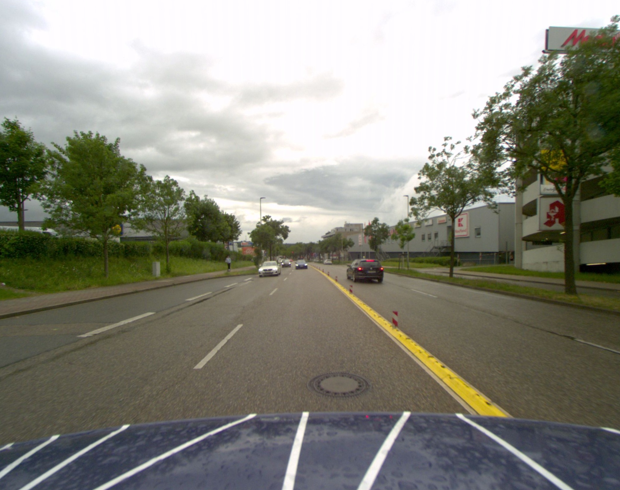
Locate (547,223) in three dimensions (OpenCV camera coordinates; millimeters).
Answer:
(16557, -1457, 21261)

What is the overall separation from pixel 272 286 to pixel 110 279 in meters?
10.3

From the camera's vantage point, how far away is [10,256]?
52.4 feet

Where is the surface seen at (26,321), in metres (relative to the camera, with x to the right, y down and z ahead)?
(-8.28, 2.23, 8.51)

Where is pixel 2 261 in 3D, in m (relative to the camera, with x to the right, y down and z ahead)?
(-15.87, 0.87, 15.23)

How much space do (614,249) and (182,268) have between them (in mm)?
36932

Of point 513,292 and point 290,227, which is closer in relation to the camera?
point 513,292

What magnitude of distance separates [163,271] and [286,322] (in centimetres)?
2343

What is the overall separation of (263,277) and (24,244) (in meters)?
16.3

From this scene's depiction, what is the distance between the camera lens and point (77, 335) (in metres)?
7.09

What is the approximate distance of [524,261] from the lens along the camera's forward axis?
28.4 m

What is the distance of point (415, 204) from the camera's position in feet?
64.9

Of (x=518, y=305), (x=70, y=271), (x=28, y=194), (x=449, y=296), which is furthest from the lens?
(x=70, y=271)

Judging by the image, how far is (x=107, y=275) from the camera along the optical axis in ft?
61.3

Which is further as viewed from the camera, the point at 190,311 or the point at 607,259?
the point at 607,259

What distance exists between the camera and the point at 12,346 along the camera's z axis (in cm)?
605

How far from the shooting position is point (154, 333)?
7.14m

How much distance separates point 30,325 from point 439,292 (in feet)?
48.6

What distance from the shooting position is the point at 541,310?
30.9 ft

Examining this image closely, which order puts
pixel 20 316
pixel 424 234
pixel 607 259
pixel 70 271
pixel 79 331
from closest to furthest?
pixel 79 331, pixel 20 316, pixel 70 271, pixel 607 259, pixel 424 234

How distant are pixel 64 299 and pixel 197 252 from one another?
102ft

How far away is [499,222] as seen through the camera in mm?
43319

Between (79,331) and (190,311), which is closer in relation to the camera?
(79,331)
